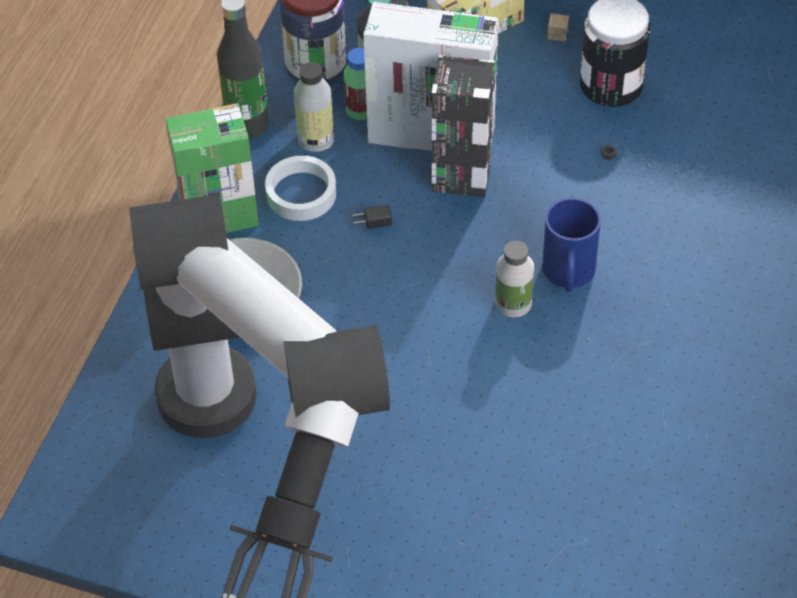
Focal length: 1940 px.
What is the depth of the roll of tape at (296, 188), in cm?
258.7
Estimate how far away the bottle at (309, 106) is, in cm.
266.1
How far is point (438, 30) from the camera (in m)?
2.514
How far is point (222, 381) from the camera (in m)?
2.358
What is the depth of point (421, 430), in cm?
239.4
